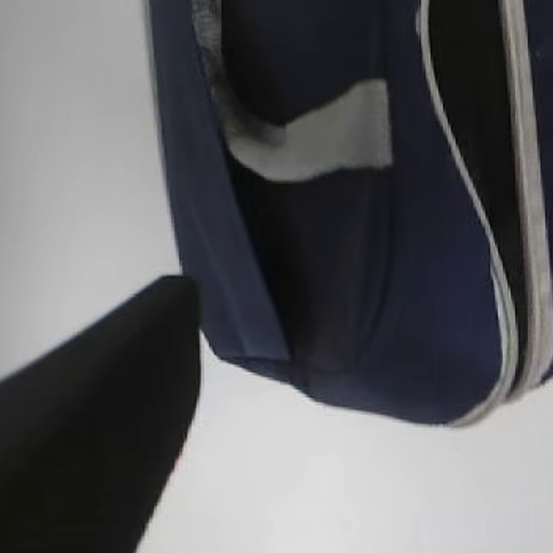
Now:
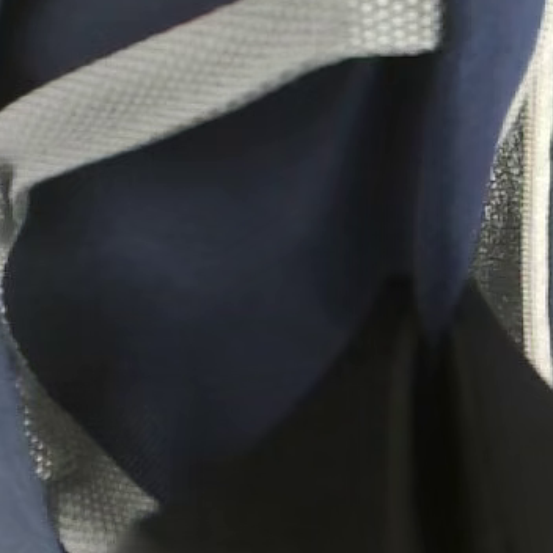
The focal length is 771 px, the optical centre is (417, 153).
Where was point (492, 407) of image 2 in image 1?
on the gripper
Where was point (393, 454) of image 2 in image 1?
on the gripper
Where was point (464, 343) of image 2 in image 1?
on the gripper
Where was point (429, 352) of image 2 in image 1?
on the gripper
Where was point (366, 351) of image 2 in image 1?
on the gripper
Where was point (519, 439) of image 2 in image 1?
on the gripper
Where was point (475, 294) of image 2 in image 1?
on the gripper
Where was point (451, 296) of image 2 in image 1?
on the gripper
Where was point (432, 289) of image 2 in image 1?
on the gripper
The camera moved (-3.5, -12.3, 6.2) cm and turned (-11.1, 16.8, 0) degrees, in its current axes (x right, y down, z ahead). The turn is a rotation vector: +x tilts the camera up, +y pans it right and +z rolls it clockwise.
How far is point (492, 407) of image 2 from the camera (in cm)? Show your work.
Match in image 1: it moves with the camera, so can't triangulate
Depth by eye: about 8.1 cm
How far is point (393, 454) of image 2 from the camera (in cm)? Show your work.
Match in image 1: it moves with the camera, so can't triangulate
Depth by eye: about 7.1 cm
